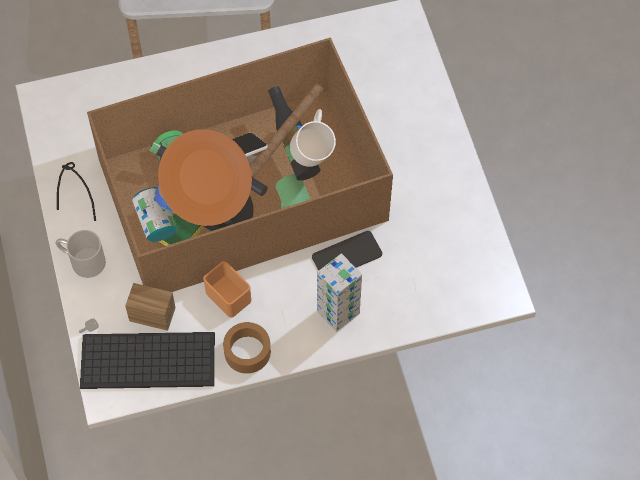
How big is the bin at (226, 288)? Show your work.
Physical size ≈ 11.3 cm
Edges: (210, 272), (244, 306)
Size in pixels = √((244 − 210)² + (306 − 272)²) = 48 px
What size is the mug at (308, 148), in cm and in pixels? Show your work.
Physical size ≈ 10.8 cm
Edges: (296, 161), (328, 127)
Size in pixels = √((328 − 296)² + (161 − 127)²) = 47 px
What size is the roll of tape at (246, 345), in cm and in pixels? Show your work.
Physical size ≈ 11.4 cm
Edges: (243, 322), (250, 372)
Size in pixels = √((250 − 243)² + (372 − 322)²) = 50 px
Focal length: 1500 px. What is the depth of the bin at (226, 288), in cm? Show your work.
Distance = focal length × physical size ÷ size in pixels = 1500 × 11.3 ÷ 48 = 353.1 cm
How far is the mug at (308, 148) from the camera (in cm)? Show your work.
Distance = focal length × physical size ÷ size in pixels = 1500 × 10.8 ÷ 47 = 344.7 cm
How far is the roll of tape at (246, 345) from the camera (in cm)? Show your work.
Distance = focal length × physical size ÷ size in pixels = 1500 × 11.4 ÷ 50 = 342.0 cm
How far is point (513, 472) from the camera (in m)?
4.070
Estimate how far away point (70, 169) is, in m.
3.637
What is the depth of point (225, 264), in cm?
345.2
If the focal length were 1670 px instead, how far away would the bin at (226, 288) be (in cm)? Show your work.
Distance = focal length × physical size ÷ size in pixels = 1670 × 11.3 ÷ 48 = 393.1 cm
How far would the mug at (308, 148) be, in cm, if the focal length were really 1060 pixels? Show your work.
Distance = focal length × physical size ÷ size in pixels = 1060 × 10.8 ÷ 47 = 243.6 cm
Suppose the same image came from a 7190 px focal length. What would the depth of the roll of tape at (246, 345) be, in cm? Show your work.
Distance = focal length × physical size ÷ size in pixels = 7190 × 11.4 ÷ 50 = 1639.3 cm
